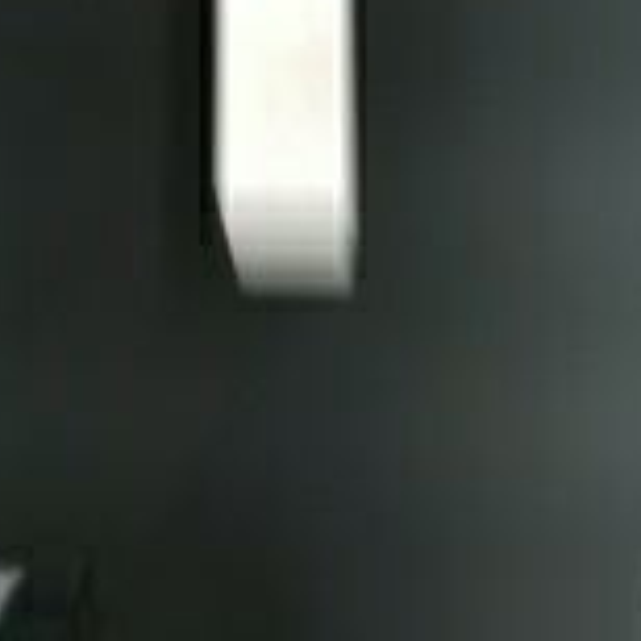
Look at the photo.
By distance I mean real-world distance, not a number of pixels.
Q1. Please determine how far apart pixel (126, 314) and pixel (231, 314) are.
A1. 0.028 metres.

Q2. Range to pixel (322, 447)?
A2. 0.181 metres.

Q3. depth from camera for pixel (206, 380)
A3. 0.181 metres.

